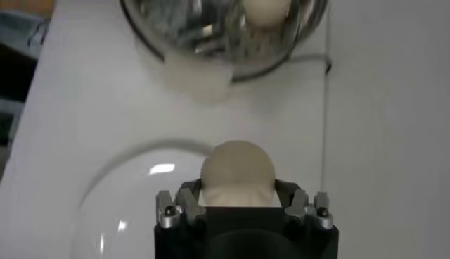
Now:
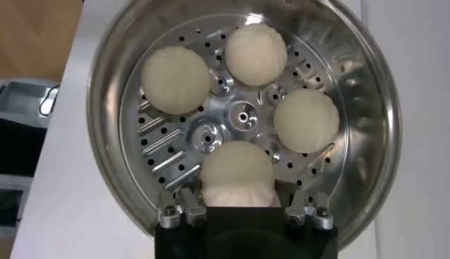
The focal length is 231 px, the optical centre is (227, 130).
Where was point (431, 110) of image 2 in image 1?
[376, 42]
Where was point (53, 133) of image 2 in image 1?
[57, 22]
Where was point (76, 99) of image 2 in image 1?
out of view
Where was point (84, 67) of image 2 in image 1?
out of view
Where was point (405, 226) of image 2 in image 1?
[346, 126]
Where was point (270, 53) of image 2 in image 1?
out of view
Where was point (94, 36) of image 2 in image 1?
out of view
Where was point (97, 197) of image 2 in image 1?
[96, 76]
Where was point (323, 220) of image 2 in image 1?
on the gripper
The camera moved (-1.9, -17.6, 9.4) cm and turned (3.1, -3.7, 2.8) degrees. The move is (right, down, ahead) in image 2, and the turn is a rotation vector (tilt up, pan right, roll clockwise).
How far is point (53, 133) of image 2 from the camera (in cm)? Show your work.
In image 1: (57, 22)
Lens distortion: small
Without the rotation = (57, 22) rotated by (-3.1, 3.7, -2.8) degrees = (78, 49)
Shift in y = 49 - 133 = -84 px
Pixels from centre = 49 - 130 = -81 px
Depth = (focal length · move down - pixels from centre · move ahead) / shift = (231 · (-17.6) - (-81) · 9.4) / (-84) = (-4065.6 - (-761.4)) / (-84) = -3304.2 / (-84) = 39.3 cm
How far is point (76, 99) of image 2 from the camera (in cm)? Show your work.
In image 1: out of view, so can't triangulate
Estimated depth ≈ 40.4 cm
